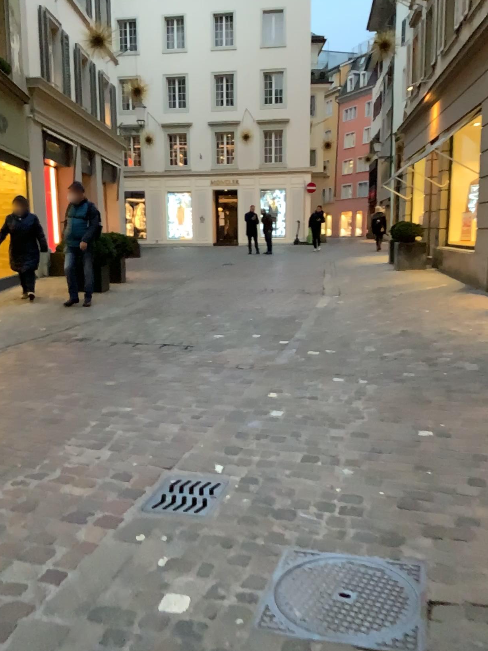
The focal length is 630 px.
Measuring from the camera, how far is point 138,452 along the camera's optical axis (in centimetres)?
328

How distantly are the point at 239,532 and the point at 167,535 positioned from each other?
0.92 feet

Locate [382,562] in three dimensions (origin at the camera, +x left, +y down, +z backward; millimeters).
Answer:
(-489, 838, -2233)

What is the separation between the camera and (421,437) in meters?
3.47

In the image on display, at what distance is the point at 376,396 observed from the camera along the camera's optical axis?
4241 millimetres

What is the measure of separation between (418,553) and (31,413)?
2539 millimetres

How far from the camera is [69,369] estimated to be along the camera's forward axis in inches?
193

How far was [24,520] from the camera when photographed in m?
2.55

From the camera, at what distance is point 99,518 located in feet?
8.49

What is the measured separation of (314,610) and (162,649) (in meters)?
0.49

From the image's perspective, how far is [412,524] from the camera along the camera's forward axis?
2.50m

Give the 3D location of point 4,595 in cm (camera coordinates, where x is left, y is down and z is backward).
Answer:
(79, 90, -207)

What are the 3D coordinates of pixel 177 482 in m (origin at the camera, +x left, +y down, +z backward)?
(0.31, 0.73, -2.94)

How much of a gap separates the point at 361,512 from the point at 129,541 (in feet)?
3.12

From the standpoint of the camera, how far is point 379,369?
4899 millimetres

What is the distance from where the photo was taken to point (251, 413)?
153 inches
